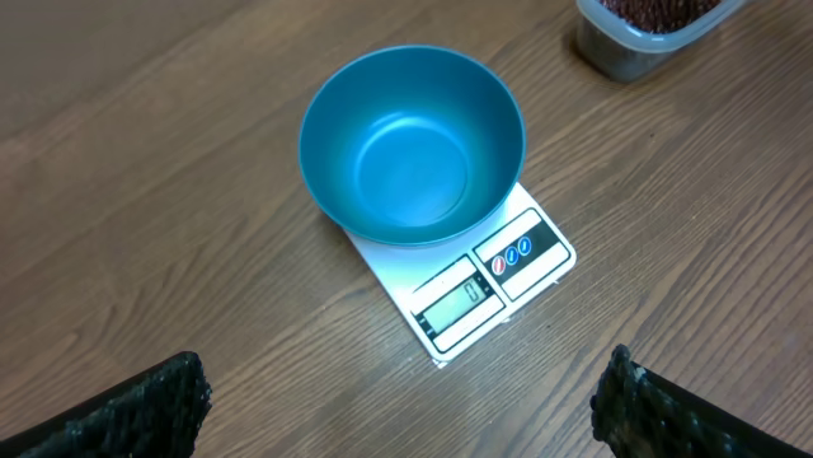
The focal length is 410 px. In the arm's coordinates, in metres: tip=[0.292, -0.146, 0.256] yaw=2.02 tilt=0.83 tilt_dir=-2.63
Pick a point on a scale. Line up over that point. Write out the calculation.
Scale: pixel (459, 284)
Where the gripper would land: (426, 387)
Gap right in the image ≈ 0.028 m
Gap up in the image ≈ 0.082 m
Image right, in the arm's axes = (cos(yaw), sin(yaw)) = (cos(2.02), sin(2.02)) = (-0.434, 0.901)
Image up, in the arm's axes = (-sin(yaw), cos(yaw)) = (-0.901, -0.434)
Move = gap right * image right + gap up * image up = 0.028 * (-0.434, 0.901) + 0.082 * (-0.901, -0.434) = (-0.086, -0.010) m
Target = tip + move = (0.292, -0.146) + (-0.086, -0.010) = (0.206, -0.156) m
Distance to move = sqrt((-0.086)^2 + (-0.010)^2) = 0.087 m
Lined up already (within 0.02 m)? 0.087 >= 0.02, so no
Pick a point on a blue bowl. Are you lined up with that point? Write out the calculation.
Blue bowl: pixel (413, 132)
Where the gripper would land: (426, 387)
Gap right in the image ≈ -0.011 m
Gap up in the image ≈ 0.219 m
Image right, in the arm's axes = (cos(yaw), sin(yaw)) = (cos(2.02), sin(2.02)) = (-0.434, 0.901)
Image up, in the arm's axes = (-sin(yaw), cos(yaw)) = (-0.901, -0.434)
Move = gap right * image right + gap up * image up = -0.011 * (-0.434, 0.901) + 0.219 * (-0.901, -0.434) = (-0.193, -0.105) m
Target = tip + move = (0.292, -0.146) + (-0.193, -0.105) = (0.099, -0.251) m
Distance to move = sqrt((-0.193)^2 + (-0.105)^2) = 0.220 m
Lined up (within 0.02 m)? 0.220 >= 0.02, so no
